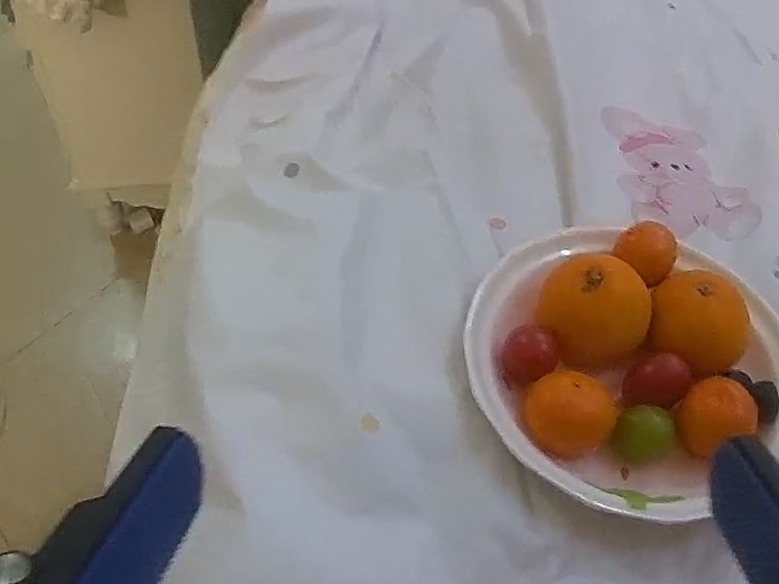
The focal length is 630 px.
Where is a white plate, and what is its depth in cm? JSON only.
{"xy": [668, 491], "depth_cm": 29.0}
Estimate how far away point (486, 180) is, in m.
0.434
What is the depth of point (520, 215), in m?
0.418
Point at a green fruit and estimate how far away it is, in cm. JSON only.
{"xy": [645, 432], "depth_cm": 29.8}
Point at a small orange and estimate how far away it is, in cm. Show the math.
Pixel: (571, 413)
Endpoints: (532, 437), (604, 389)
Apparent size = √((604 − 532)² + (437 − 389)²) = 87 px
Real size ≈ 4.2 cm
Distance = focal length × real size ÷ apparent size = 630 × 4.2 ÷ 87 = 30.4 cm
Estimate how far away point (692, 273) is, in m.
0.341
